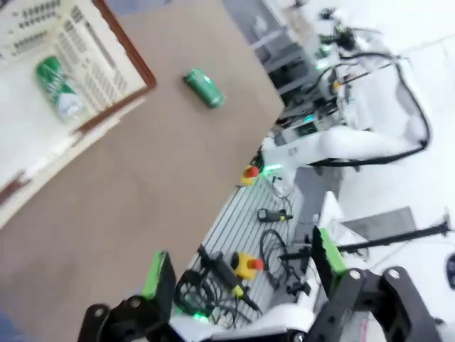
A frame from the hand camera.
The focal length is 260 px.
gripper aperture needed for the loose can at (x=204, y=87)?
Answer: 5.7 cm.
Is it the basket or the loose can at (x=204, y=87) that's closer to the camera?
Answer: The basket.
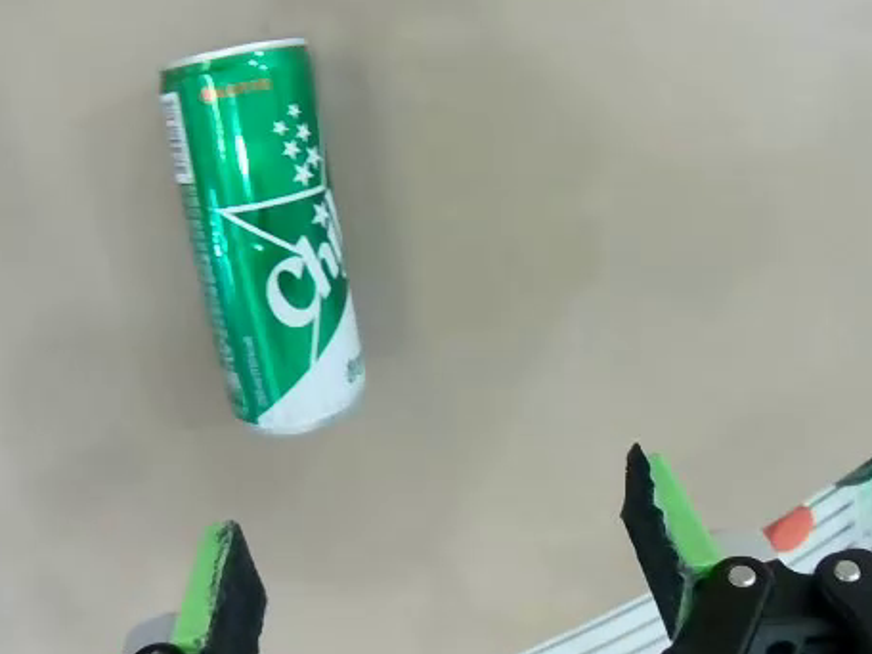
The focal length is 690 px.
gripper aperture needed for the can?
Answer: 4.9 cm.
